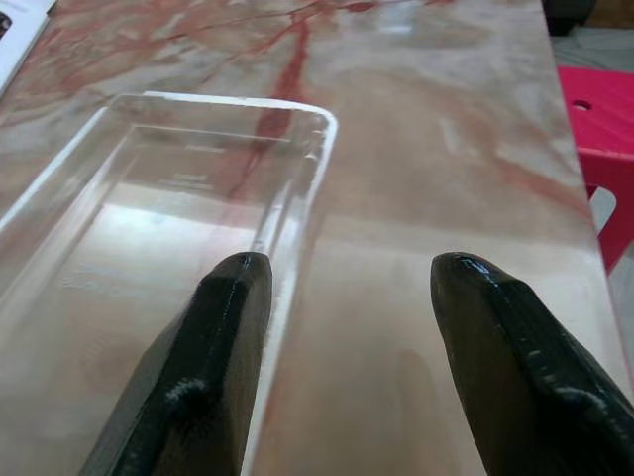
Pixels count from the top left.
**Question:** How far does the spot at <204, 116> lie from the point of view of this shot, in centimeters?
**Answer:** around 19.7 centimeters

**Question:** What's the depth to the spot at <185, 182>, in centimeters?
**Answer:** around 16.9 centimeters

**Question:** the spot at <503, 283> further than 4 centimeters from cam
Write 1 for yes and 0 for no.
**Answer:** 1

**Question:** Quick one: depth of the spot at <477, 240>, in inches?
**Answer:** around 5.8 inches

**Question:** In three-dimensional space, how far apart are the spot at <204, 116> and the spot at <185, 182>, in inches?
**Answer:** around 1.8 inches

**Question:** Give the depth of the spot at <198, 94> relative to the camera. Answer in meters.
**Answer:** around 0.210 meters

